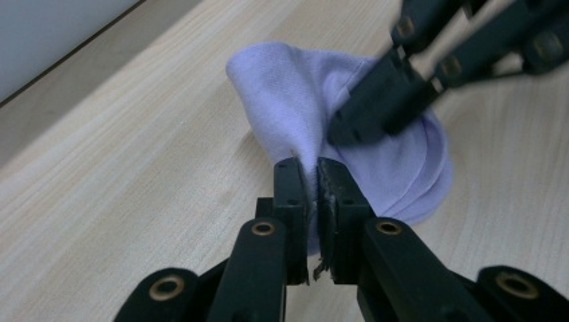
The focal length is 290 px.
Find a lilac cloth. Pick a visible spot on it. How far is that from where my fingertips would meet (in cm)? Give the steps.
Where the fingertips would meet: at (309, 180), depth ≈ 11.4 cm
Lilac cloth: at (403, 167), depth ≈ 12.8 cm
Ahead = object depth - fingertip depth = 12.8 - 11.4 = 1.4 cm
Right of the fingertips ≈ 4.3 cm
Down from the fingertips ≈ -0.5 cm
Straight-line distance = √(ahead² + right² + down²) = √(1.4² + 4.3² + (-0.5)²) = 4.5 cm
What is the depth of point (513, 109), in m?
0.167
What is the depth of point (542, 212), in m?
0.140
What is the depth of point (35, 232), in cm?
12.5
